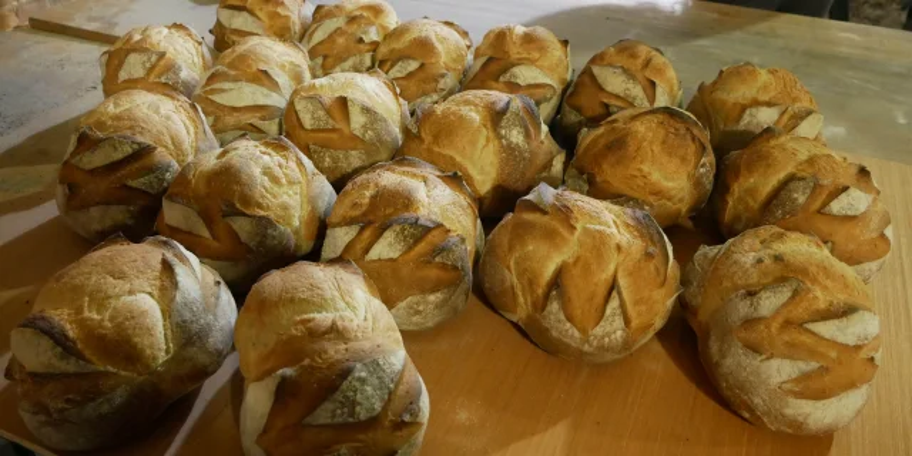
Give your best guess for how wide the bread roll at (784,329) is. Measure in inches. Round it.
About 5 inches.
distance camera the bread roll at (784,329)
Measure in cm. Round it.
About 55 centimeters.
